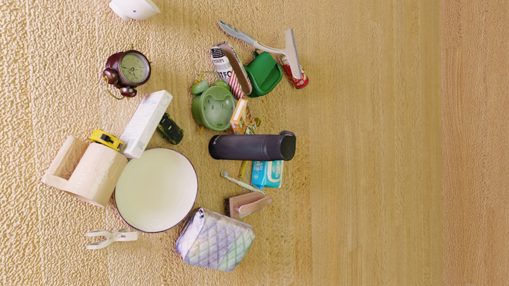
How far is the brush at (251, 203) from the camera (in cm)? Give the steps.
Edges: (225, 211), (272, 199)
Actual span across the view ≈ 13.7 cm
Apparent span = √((272 - 225)² + (211 - 199)²) = 49 px
Focal length ≈ 360 px
Distance from the camera = focal length × actual span / apparent span = 360 × 13.7 / 49 = 100.7 cm
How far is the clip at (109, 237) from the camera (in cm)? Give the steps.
Edges: (86, 236), (136, 232)
Actual span across the view ≈ 10.4 cm
Apparent span = √((136 - 86)² + (236 - 232)²) = 50 px
Distance from the camera = focal length × actual span / apparent span = 360 × 10.4 / 50 = 74.9 cm
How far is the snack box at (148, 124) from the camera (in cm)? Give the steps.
Edges: (164, 90), (125, 156)
Actual span across the view ≈ 16.4 cm
Apparent span = √((164 - 125)² + (156 - 90)²) = 77 px
Distance from the camera = focal length × actual span / apparent span = 360 × 16.4 / 77 = 76.7 cm
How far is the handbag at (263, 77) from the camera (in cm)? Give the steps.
Edges: (255, 50), (255, 97)
Actual span across the view ≈ 13.6 cm
Apparent span = 97 - 50 = 47 px
Distance from the camera = focal length × actual span / apparent span = 360 × 13.6 / 47 = 104.2 cm
